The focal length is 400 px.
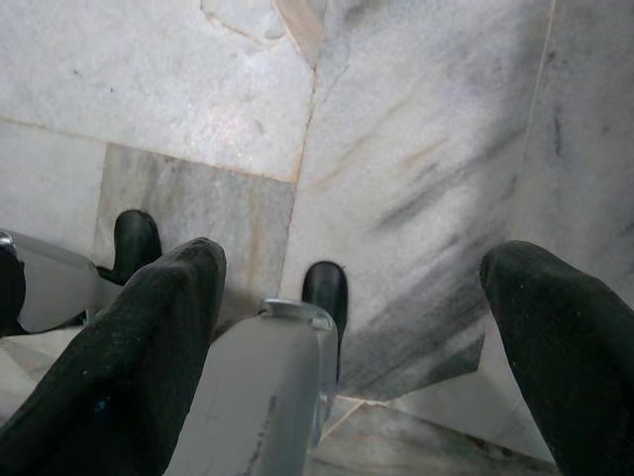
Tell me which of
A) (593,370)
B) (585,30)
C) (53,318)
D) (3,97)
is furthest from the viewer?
(3,97)

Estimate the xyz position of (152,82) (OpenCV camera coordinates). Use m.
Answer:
(-0.255, -0.234, 0.610)

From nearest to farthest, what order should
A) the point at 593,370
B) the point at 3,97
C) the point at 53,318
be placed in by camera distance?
the point at 593,370, the point at 53,318, the point at 3,97

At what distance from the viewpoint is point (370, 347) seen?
0.612 metres

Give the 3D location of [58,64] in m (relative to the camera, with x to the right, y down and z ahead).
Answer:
(-0.404, -0.266, 0.619)

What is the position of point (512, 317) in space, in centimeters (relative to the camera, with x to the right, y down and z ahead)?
(4.2, 1.8, 8.7)

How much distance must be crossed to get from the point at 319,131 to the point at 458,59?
222mm

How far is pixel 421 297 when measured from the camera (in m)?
0.600

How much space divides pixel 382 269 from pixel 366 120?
8.72 inches

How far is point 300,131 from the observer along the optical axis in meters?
0.597

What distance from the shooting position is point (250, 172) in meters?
0.609

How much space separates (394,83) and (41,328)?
52.3 cm

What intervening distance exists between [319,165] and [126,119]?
30.9 cm

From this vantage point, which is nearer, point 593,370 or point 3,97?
point 593,370

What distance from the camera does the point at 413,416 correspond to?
0.613m

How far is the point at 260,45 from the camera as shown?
0.593 m

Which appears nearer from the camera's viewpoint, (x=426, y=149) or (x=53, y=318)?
(x=53, y=318)

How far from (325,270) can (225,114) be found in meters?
0.280

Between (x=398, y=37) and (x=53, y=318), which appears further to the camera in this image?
(x=398, y=37)

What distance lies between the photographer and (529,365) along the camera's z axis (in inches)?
3.18

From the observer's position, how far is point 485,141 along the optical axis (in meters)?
0.571

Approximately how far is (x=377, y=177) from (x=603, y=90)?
0.327 metres

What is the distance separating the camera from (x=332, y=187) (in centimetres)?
60.0
